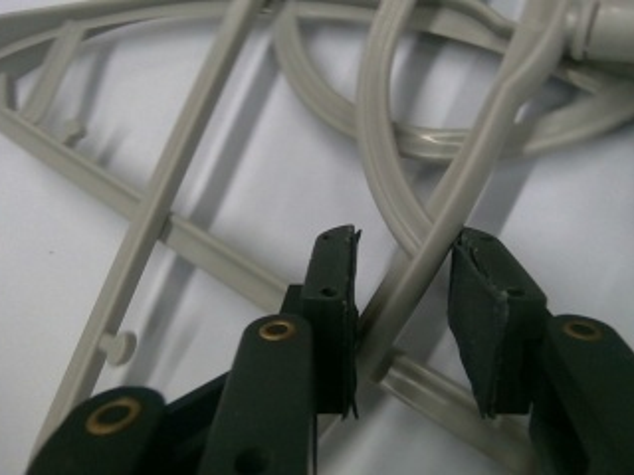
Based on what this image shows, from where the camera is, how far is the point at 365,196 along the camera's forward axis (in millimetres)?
130

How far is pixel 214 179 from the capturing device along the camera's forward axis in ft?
0.514

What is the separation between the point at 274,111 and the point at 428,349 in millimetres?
96

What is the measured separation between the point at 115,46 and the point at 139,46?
1.5 centimetres

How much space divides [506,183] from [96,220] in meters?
0.153

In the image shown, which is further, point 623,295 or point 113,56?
point 113,56

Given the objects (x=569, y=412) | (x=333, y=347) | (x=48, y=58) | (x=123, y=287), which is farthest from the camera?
(x=48, y=58)

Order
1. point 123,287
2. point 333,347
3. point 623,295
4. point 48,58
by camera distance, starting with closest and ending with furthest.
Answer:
point 333,347 → point 623,295 → point 123,287 → point 48,58

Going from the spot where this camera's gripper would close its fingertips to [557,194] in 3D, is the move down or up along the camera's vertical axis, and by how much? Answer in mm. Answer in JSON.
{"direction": "up", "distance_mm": 19}

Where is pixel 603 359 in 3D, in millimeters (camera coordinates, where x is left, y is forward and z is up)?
(-40, 57, -17)

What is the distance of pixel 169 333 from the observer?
5.87 inches

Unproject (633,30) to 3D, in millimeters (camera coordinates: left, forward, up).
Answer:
(-61, 76, 40)

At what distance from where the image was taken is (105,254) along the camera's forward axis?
171mm

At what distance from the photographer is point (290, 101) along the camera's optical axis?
0.151 meters

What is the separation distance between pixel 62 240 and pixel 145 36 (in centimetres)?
9.3

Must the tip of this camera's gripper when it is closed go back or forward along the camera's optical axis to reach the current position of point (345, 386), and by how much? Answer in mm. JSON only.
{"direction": "back", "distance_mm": 37}

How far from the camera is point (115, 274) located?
0.126m

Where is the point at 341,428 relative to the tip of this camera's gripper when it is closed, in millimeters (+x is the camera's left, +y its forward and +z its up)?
(14, 2, -44)

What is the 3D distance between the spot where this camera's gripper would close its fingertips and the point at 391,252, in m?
0.007

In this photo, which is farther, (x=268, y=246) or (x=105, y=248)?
(x=105, y=248)

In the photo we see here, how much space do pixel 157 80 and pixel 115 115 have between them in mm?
24

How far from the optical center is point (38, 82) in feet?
0.631

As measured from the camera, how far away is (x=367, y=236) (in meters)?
0.127

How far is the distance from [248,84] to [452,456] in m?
0.138

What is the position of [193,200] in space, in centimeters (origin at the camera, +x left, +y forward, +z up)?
(4.4, 15.9, 1.3)

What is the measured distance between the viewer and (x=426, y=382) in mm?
84

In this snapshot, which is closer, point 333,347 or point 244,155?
point 333,347
